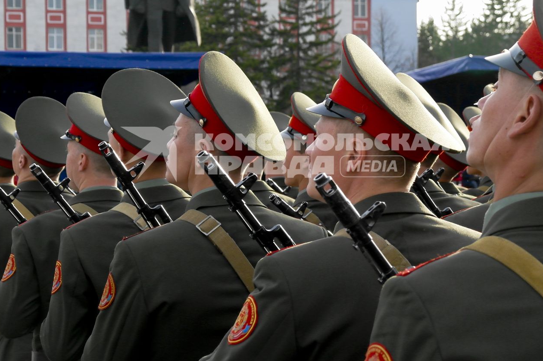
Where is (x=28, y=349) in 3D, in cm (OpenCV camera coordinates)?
(-122, 85, 441)

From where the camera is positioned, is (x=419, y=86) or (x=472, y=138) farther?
(x=419, y=86)

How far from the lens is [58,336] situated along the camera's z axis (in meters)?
3.24

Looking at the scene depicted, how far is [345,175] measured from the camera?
2517mm

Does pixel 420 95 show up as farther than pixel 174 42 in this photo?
No

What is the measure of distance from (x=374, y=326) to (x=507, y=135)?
18.3 inches

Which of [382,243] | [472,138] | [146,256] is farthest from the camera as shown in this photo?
[146,256]

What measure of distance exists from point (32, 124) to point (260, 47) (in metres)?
33.6

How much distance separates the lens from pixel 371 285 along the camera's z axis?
2.15m

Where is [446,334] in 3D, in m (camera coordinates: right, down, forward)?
(0.30, 0.26, 1.48)

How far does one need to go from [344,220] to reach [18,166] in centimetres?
330

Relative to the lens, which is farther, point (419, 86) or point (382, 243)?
point (419, 86)

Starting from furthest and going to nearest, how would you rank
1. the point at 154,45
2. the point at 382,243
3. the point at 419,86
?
the point at 154,45 > the point at 419,86 > the point at 382,243

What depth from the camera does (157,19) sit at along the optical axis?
1383 cm

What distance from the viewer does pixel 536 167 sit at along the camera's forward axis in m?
1.68

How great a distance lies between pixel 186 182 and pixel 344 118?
0.84m

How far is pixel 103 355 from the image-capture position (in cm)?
275

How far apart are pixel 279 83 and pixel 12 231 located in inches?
1333

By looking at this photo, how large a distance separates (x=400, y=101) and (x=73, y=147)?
6.98ft

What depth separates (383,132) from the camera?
2442mm

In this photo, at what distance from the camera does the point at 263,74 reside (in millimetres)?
36830

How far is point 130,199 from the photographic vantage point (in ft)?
11.6

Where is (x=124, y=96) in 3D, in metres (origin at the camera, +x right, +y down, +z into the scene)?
(-0.64, -0.36, 3.79)
